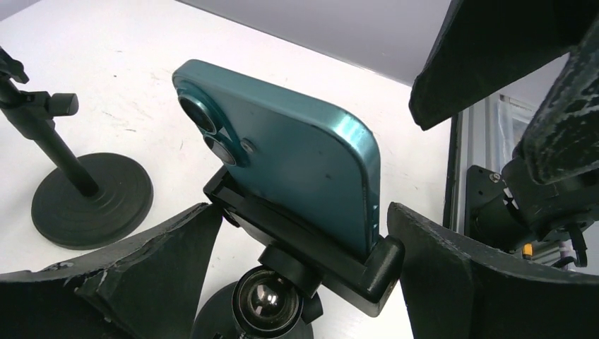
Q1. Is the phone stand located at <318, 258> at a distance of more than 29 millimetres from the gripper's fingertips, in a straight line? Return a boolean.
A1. true

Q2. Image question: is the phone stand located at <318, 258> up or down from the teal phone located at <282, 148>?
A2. down

